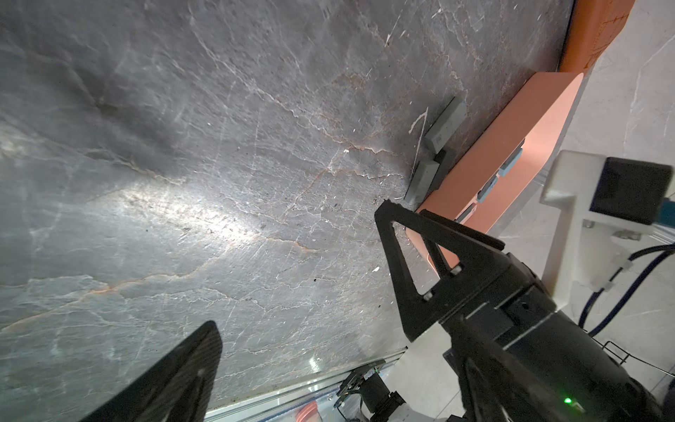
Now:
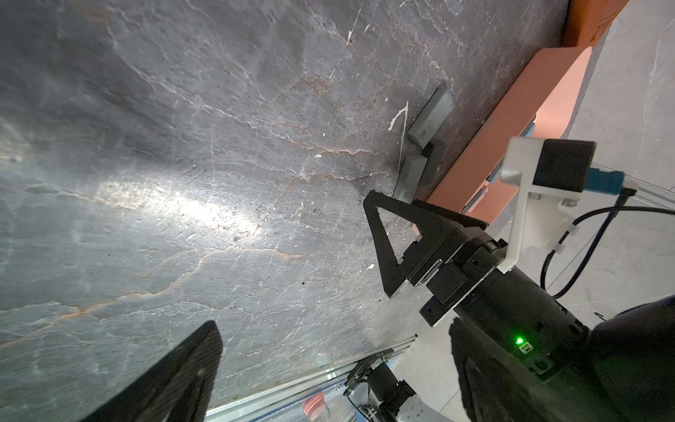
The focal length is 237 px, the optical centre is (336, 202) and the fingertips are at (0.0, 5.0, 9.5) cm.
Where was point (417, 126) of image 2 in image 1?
[434, 131]
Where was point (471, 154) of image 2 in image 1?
[469, 163]
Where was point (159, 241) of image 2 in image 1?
[194, 221]
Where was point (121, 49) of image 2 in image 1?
[196, 26]
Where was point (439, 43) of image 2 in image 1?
[459, 55]
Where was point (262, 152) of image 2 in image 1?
[299, 141]
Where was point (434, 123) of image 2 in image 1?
[448, 130]
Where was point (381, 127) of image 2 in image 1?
[403, 129]
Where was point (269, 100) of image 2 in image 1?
[313, 90]
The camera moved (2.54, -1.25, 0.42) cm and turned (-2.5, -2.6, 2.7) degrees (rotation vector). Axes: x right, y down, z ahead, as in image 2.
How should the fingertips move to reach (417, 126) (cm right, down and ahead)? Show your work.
Match in image 1: (434, 131)
Lens distortion: small
With the camera's turn undone = (434, 131) rotated by (2.5, 2.6, -2.7) degrees = (445, 113)
Parallax in x = 445 - 417 = 28 px
Pixels from centre = 445 - 336 = 109 px
Depth = (focal length * move right - pixels from centre * move ahead) / parallax = (237 * 2.54 - 109 * 0.42) / 28 = (601.98 - 45.78) / 28 = 556.2 / 28 = 19.9 cm
Right of the camera: about 6.8 cm
Down from the camera: about -6.0 cm
From the fingertips = (right, down, depth) - fingertips = (6.8, -6.0, 19.9) - (0.0, 5.0, 9.5) = (6.8, -11.0, 10.4) cm
Between the fingers? no
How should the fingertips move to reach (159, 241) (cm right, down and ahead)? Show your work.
Match in image 1: (194, 221)
Lens distortion: small
With the camera's turn undone = (194, 221) rotated by (2.5, 2.6, -2.7) degrees = (209, 216)
Parallax in x = 209 - 159 = 50 px
Pixels from centre = 209 - 336 = -127 px
Depth = (focal length * move right - pixels from centre * move ahead) / parallax = (237 * 2.54 - (-127) * 0.42) / 50 = (601.98 - (-53.34)) / 50 = 655.32 / 50 = 13.1 cm
Right of the camera = (x - centre x) * depth / focal length = (159 - 336) * 13.1 / 237 = -9.8 cm
Down from the camera = (y - centre y) * depth / focal length = (241 - 202) * 13.1 / 237 = 2.2 cm
From the fingertips = (right, down, depth) - fingertips = (-9.8, 2.2, 13.1) - (0.0, 5.0, 9.5) = (-9.8, -2.8, 3.6) cm
Between the fingers? no
